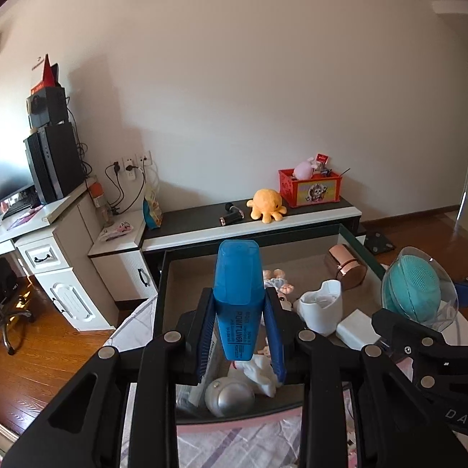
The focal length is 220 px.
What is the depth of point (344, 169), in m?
1.35
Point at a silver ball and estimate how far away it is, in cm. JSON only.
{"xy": [229, 398], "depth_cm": 14.6}
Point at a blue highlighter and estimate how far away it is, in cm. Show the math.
Position in the image: (238, 292)
Opposite edges: (214, 300), (264, 300)
Size in pixels = 264 - 214 = 50 px
Real size ≈ 2.4 cm
Distance = focal length × real size / size in pixels = 220 × 2.4 / 50 = 10.6 cm
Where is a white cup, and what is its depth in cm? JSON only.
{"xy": [323, 310], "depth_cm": 20.8}
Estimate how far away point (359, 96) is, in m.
1.09
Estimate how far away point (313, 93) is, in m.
1.06
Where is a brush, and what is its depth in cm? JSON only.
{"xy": [417, 286], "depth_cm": 10.3}
